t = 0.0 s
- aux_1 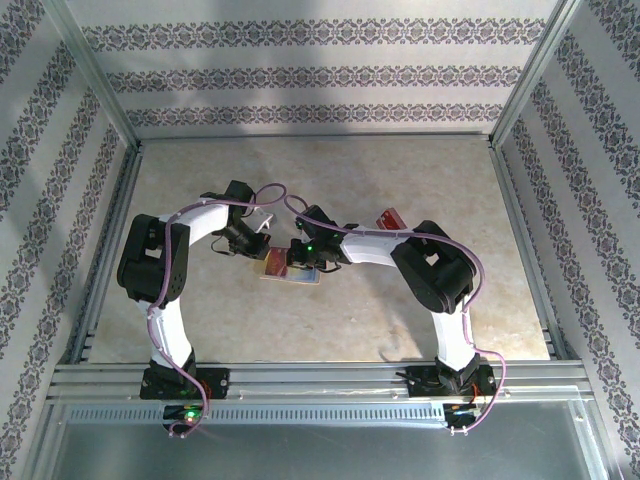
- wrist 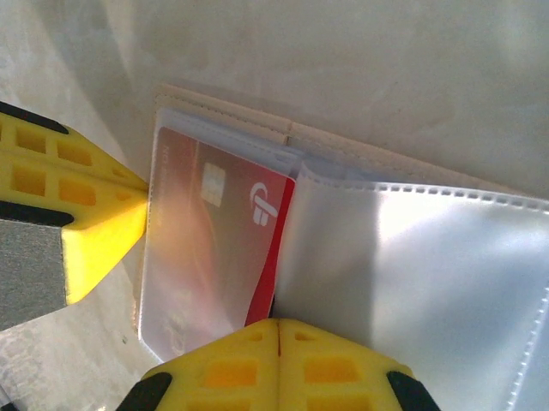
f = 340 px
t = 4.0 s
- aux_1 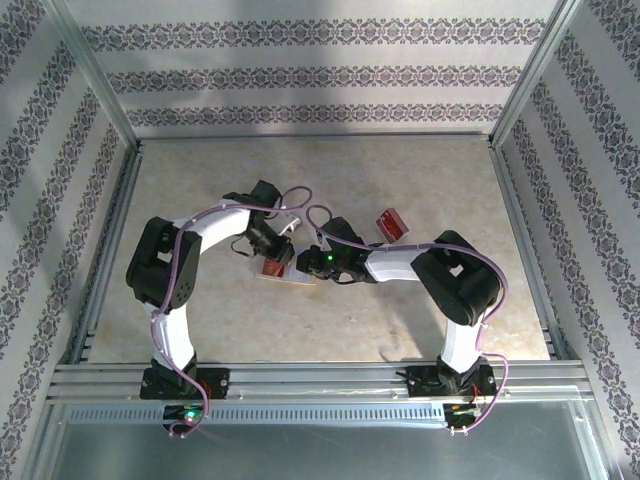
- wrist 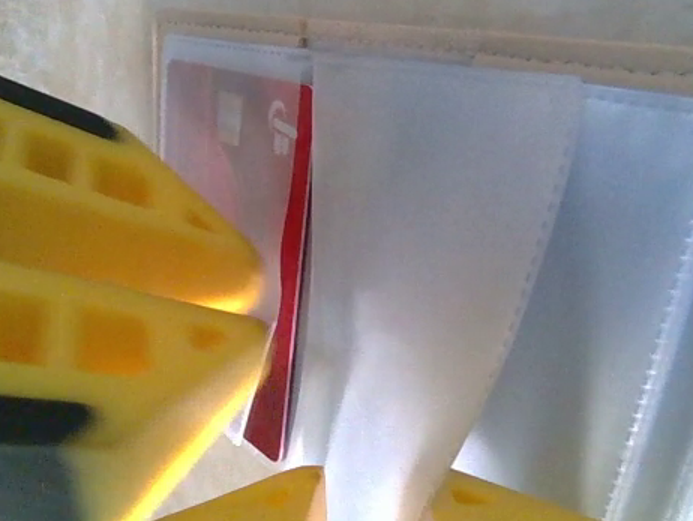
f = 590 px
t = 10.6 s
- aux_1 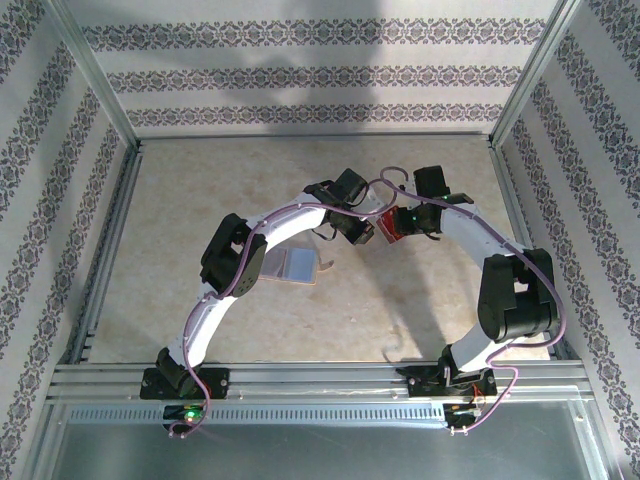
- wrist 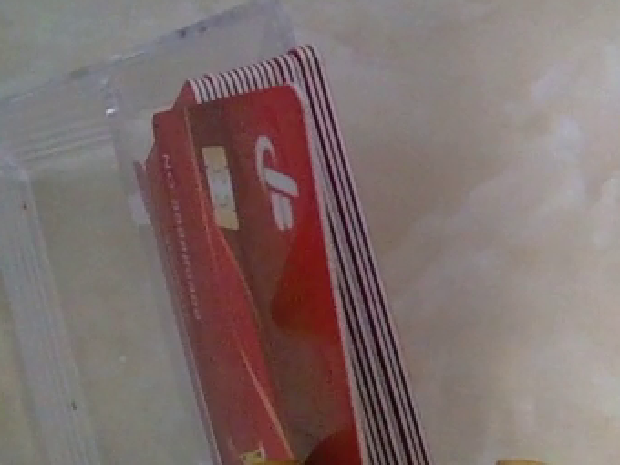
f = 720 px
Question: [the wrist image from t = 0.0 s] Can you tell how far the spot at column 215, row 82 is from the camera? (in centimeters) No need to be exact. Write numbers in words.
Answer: ten centimetres

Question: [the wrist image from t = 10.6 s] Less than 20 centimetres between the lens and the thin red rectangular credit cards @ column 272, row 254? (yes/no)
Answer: yes

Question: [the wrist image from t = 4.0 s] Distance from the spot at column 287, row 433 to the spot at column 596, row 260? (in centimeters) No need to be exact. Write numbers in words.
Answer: eight centimetres

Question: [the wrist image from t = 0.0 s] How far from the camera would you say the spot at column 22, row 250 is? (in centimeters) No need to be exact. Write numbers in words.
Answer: eight centimetres

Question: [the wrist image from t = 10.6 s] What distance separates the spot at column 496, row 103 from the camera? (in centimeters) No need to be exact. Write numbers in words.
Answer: seventeen centimetres

